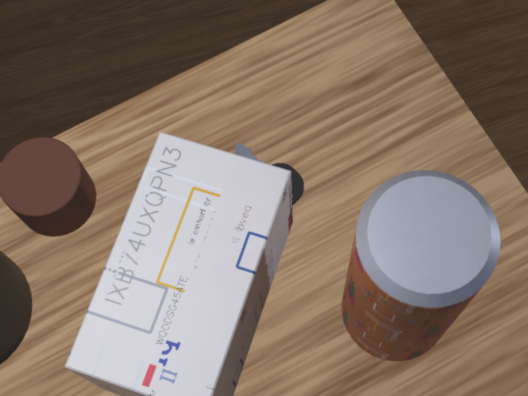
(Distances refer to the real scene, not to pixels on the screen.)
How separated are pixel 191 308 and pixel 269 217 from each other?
52 mm

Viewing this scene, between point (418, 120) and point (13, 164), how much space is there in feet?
0.708

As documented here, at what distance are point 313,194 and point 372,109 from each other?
2.34 inches

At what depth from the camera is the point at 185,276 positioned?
378 mm

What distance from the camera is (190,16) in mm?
1801

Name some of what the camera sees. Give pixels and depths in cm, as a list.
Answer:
- can (417, 262): 31.8 cm

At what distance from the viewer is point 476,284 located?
1.039 feet

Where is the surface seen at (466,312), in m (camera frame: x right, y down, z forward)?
(0.103, 0.058, 0.446)

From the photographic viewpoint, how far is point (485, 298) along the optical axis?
0.448 meters

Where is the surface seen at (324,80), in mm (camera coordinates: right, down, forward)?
(34, -66, 492)

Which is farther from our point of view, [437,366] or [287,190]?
[437,366]

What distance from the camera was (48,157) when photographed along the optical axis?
0.445 m

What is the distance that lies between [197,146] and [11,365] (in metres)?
0.154

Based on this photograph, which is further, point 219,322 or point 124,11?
point 124,11

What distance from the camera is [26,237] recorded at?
0.469 m

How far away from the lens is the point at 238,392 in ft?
1.436

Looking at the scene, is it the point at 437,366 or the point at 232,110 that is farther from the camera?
the point at 232,110

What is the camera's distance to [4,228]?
0.471 meters
